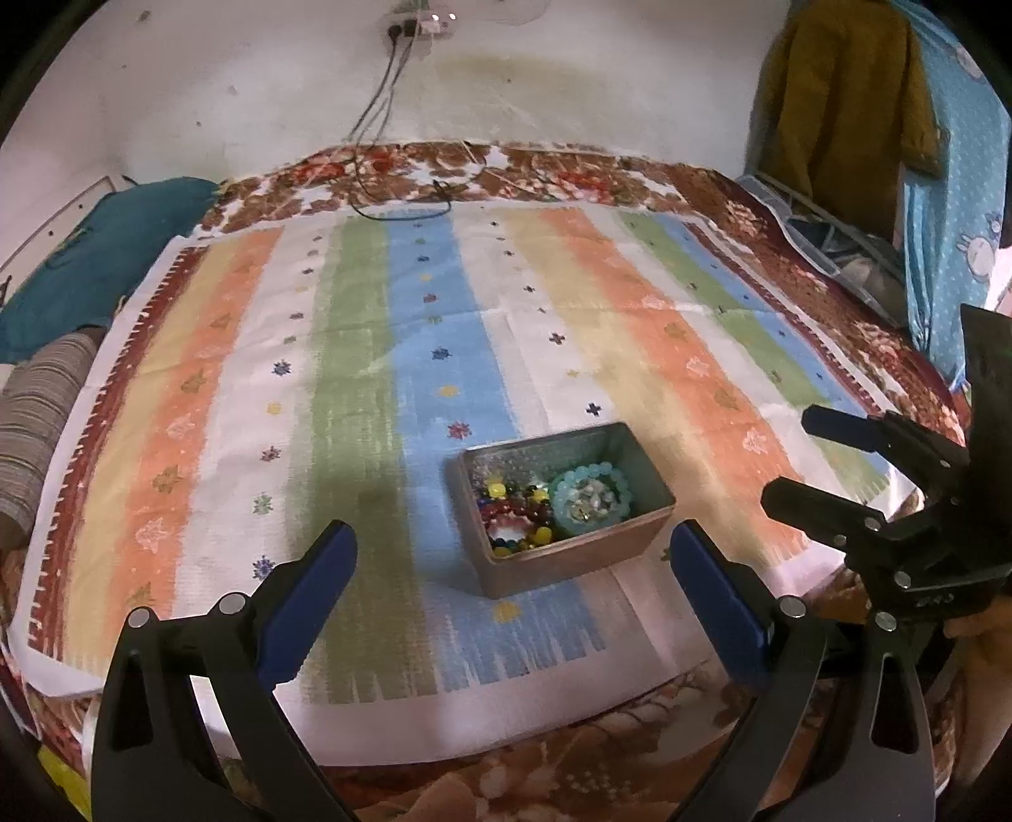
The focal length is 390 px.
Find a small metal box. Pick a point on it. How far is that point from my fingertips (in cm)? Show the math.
Where the fingertips would meet: at (511, 519), depth: about 13.1 cm
Small metal box: at (543, 458), depth: about 31.4 cm
Forward = object depth - fingertip depth = 31.4 - 13.1 = 18.3 cm
Right of the fingertips: about 2.5 cm
Down from the fingertips: about -0.2 cm
Straight-line distance = sqrt(forward^2 + right^2 + down^2) = sqrt(18.3^2 + 2.5^2 + (-0.2)^2) = 18.5 cm
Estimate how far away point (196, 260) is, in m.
0.54
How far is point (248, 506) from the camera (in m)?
0.28
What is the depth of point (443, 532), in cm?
29.4
